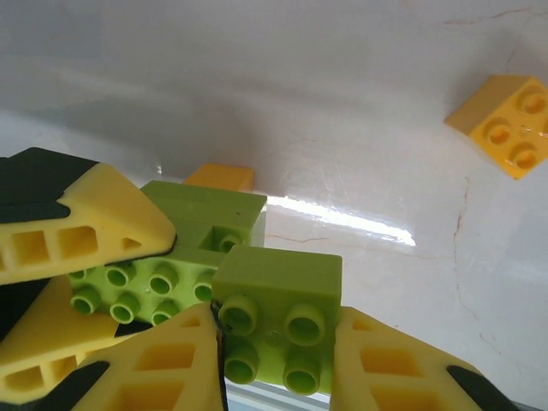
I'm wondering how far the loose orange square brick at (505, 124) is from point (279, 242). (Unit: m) Approx. 0.140 m.
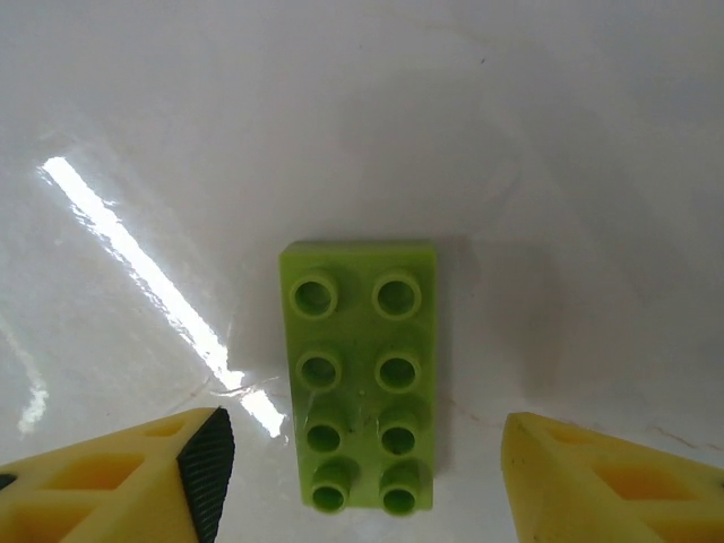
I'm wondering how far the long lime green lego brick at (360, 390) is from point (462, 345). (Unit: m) Approx. 0.025 m.
